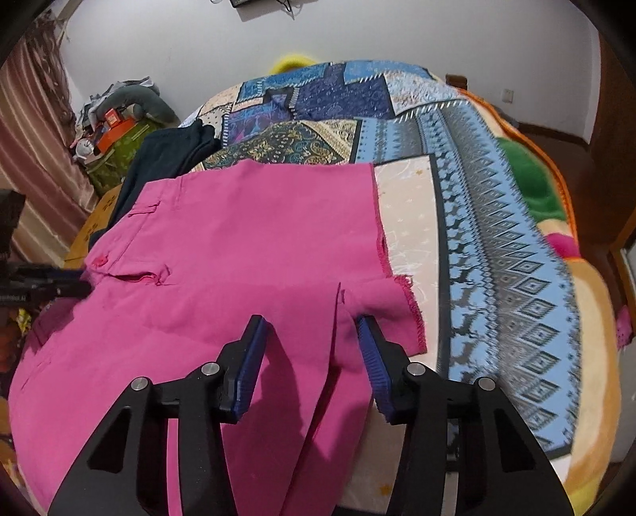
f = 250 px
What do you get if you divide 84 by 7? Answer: Dividing 84 by 7 gives 12.
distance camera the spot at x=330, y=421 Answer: 10.5cm
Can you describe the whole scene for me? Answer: Two black gripper jaws reach in from the bottom of the view over a garment spread on a bed with a patterned, multicoloured cover. A dark piece of clothing lies further back, near a container heaped with assorted items. A pale wall runs along the back of the room, with a shiny curtain on the left.
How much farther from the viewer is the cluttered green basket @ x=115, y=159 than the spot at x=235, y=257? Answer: 87.3cm
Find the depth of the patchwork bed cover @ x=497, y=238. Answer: 13.9cm
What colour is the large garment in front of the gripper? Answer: Bright pink
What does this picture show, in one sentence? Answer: It shows a gripper held over clothing laid out on a bed with a patchwork cover.
